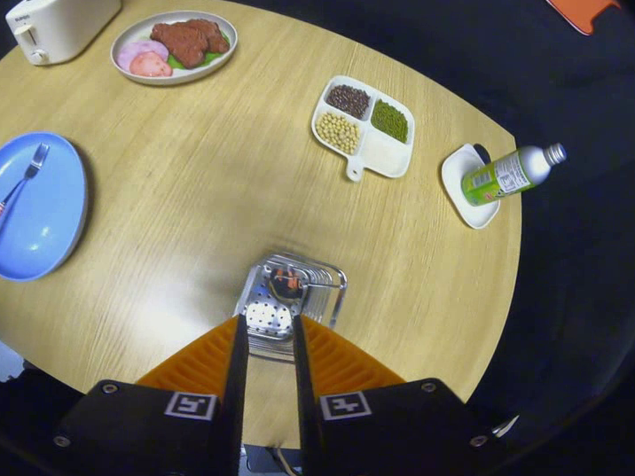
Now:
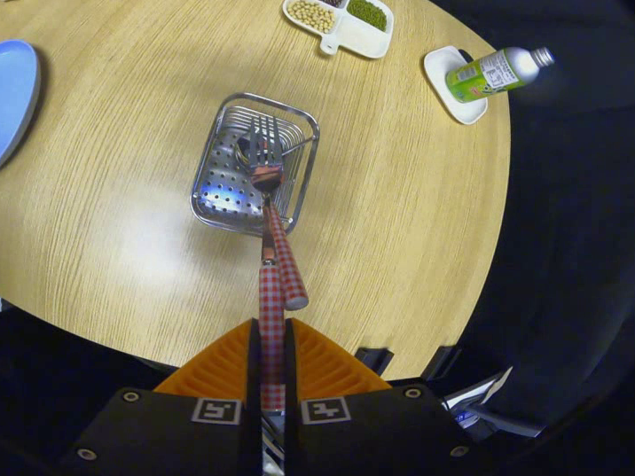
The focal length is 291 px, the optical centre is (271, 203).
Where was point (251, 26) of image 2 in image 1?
[281, 146]
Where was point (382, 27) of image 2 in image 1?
[404, 137]
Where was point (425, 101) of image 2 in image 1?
[441, 212]
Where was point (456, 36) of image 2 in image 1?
[471, 128]
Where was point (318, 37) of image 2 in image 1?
[344, 159]
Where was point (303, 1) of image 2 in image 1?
[330, 114]
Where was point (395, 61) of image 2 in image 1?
[414, 174]
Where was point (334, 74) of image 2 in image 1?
[358, 197]
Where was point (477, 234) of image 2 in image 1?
[484, 326]
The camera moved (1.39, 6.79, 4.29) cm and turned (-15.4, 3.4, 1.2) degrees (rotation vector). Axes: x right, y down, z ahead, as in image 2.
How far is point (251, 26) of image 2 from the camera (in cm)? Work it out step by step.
Match in image 1: (281, 146)
Lens distortion: too large to triangulate
Depth by eye ≈ 29.2 cm
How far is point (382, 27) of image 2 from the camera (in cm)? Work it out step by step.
Match in image 1: (404, 137)
Lens distortion: too large to triangulate
Depth by eye ≈ 31.7 cm
